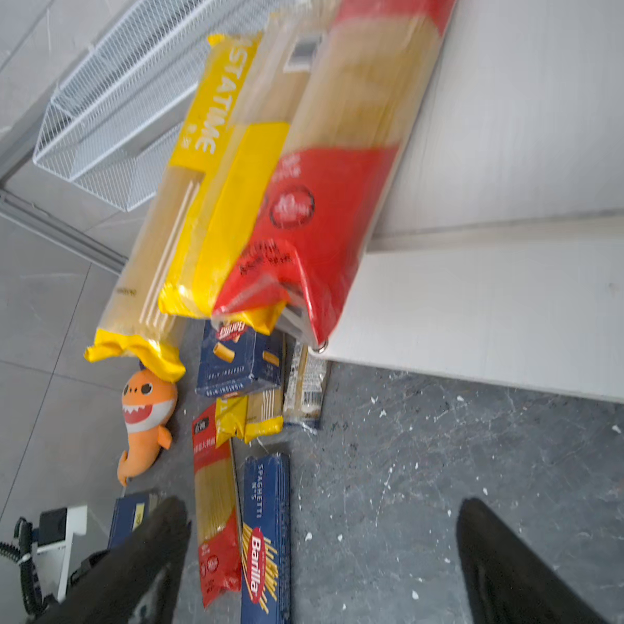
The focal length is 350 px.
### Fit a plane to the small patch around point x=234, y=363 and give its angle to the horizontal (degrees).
8°

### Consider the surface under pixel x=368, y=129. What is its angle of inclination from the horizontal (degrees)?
37°

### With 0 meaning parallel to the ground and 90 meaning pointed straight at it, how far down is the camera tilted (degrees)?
49°

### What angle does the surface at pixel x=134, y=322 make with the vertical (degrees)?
70°

